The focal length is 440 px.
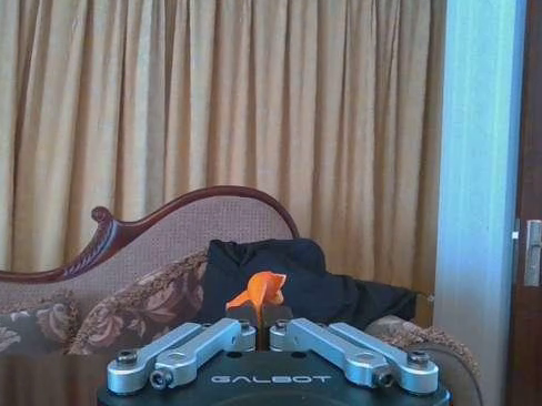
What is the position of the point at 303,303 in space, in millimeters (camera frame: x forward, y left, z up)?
(1033, -76, -238)

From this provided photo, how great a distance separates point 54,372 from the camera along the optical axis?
0.443 meters

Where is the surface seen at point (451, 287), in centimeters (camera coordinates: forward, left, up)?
(199.0, -79.9, -37.9)

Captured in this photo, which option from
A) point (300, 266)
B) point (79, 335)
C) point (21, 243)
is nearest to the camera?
point (300, 266)

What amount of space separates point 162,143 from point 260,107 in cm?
55.8

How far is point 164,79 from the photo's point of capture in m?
2.207

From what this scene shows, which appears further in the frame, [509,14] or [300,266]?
[509,14]

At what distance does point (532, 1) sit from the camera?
64.28 inches

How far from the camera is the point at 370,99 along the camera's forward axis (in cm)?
246.9

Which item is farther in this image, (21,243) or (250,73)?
(250,73)

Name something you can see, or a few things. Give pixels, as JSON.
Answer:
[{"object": "small orange scrap", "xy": [257, 291]}]

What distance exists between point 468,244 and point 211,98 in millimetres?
1403

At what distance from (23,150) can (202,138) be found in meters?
0.879

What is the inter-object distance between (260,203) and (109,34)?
119.4cm

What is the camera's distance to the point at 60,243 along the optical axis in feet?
6.753

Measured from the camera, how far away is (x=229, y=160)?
2310 millimetres

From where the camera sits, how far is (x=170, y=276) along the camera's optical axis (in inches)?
56.33

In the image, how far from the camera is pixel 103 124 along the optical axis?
2106 mm
